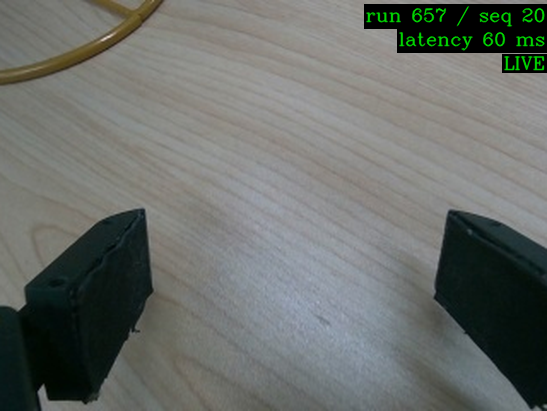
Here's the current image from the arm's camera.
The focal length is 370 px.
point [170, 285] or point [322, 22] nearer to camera Point [170, 285]
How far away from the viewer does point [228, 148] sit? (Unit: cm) 13.8 centimetres
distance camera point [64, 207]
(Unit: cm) 12.8 centimetres
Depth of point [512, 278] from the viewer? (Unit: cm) 7.1 centimetres
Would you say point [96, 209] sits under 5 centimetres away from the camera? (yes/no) No
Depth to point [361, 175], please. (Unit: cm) 13.1 centimetres
